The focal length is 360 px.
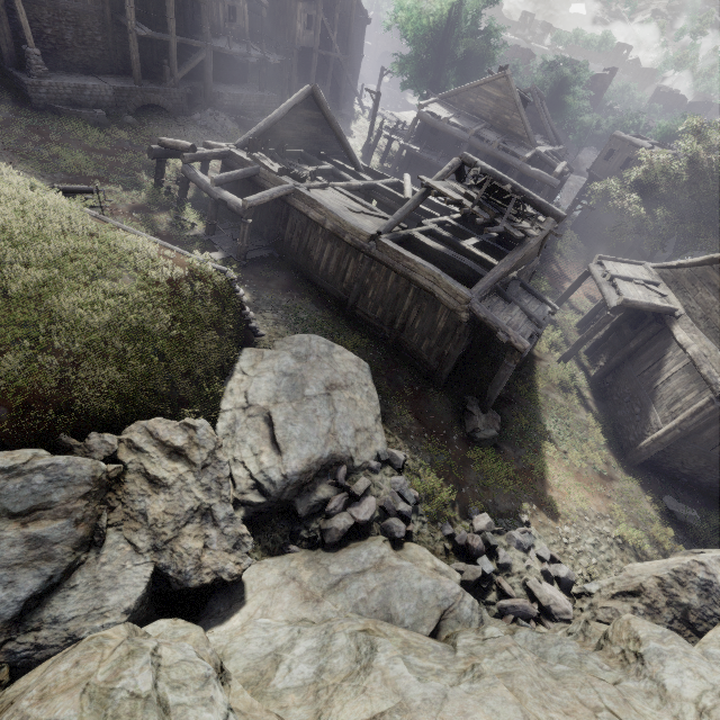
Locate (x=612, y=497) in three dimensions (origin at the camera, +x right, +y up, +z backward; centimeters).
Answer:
(926, -505, -1320)

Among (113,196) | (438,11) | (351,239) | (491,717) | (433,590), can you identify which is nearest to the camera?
(491,717)

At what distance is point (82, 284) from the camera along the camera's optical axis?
26.7ft

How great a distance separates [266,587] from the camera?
7.38 m

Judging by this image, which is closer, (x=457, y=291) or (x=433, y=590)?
(x=433, y=590)

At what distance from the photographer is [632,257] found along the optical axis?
3256cm

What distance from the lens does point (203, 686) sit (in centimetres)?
423

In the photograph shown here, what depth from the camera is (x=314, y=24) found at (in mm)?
29484

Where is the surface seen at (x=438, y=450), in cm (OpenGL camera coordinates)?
(266, -308, -1223)

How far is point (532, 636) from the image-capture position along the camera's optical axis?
6.82 m

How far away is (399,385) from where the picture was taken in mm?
13852

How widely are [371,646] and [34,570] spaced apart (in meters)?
5.37

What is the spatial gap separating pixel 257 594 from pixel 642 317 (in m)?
20.1

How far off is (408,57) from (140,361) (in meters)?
40.6

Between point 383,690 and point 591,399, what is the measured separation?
53.7 ft

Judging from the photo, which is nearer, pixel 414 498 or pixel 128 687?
pixel 128 687

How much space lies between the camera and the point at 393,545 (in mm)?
9156

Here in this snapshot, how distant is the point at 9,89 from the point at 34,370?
21.7 metres

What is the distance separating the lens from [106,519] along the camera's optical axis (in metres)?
6.36

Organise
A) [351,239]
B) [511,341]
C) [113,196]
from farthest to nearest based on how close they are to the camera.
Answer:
[113,196], [351,239], [511,341]

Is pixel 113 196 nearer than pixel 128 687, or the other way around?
pixel 128 687

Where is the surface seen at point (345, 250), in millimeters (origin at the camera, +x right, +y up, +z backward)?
(-588, 4589, -15062)

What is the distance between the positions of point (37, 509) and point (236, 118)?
92.5 feet
